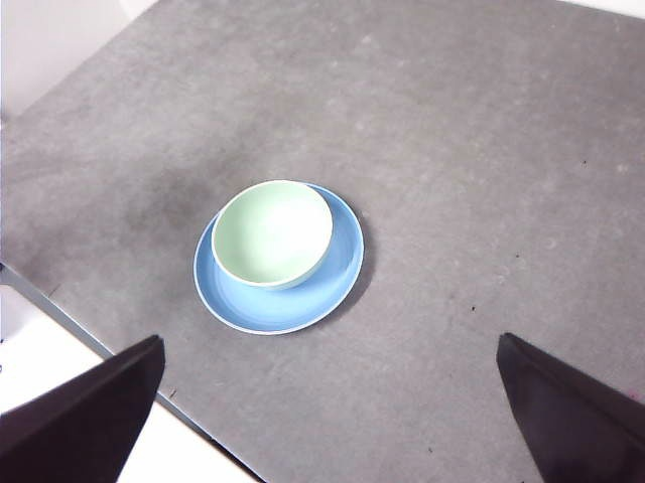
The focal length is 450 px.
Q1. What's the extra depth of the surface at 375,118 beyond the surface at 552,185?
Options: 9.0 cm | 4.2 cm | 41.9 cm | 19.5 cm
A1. 9.0 cm

